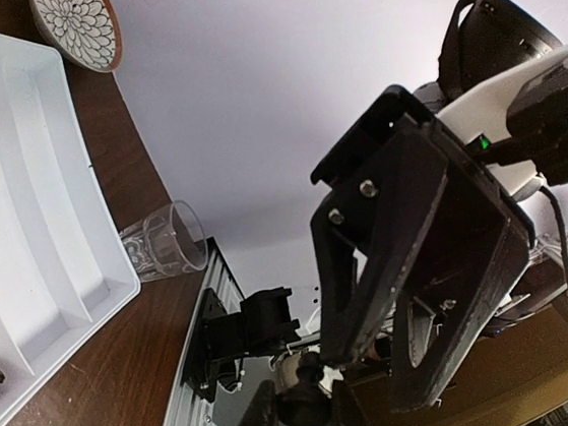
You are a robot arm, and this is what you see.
| farther target (the spot at pixel (327, 306), the spot at pixel (276, 335)) | spot at pixel (276, 335) |
| camera range to the spot at pixel (214, 224) (centimeters) | 62.9 |
| measured depth of the spot at pixel (32, 122) (centimeters) | 27.2 |
| range the spot at pixel (276, 335) to the spot at pixel (339, 229) (centimeters) | 32.4 |
| the spot at pixel (302, 68) depth estimate (centimeters) | 52.1 |
| measured depth of the spot at pixel (339, 229) (centimeters) | 14.0 |
| the spot at pixel (477, 77) depth value (centimeters) | 15.5 |
